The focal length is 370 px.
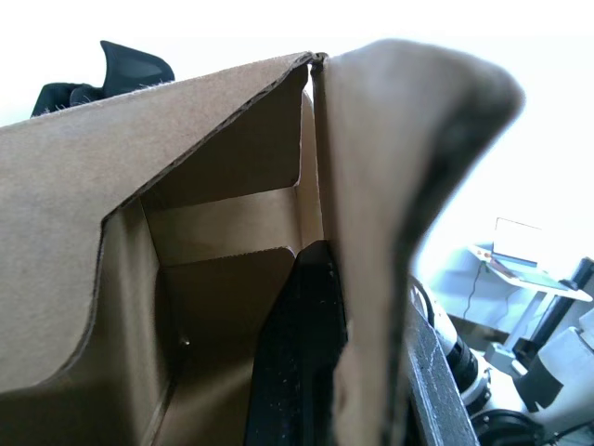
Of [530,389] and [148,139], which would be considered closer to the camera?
[148,139]

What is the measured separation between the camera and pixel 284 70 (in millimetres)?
63

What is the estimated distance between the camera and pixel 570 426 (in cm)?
29.1

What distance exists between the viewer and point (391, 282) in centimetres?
5.4

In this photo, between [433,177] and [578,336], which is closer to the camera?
[433,177]

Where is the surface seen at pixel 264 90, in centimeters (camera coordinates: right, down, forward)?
(-0.5, -2.1, 6.0)

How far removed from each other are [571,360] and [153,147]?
0.385m

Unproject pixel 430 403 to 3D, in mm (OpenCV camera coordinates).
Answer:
(21, 29, 58)

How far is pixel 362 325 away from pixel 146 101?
0.171ft

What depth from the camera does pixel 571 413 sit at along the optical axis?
29.1 cm

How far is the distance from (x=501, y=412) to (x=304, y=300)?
316 millimetres

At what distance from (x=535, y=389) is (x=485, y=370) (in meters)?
0.049

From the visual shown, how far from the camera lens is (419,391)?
0.059m

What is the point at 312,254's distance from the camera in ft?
0.281

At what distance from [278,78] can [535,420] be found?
1.191 feet

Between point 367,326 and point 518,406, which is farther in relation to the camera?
point 518,406

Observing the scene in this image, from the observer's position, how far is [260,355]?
6.5cm

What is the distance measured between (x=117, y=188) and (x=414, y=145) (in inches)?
1.68

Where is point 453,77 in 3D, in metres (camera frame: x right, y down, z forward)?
(0.020, -0.018, 0.047)

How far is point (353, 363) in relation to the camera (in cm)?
6.4

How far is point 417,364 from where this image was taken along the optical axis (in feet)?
0.203
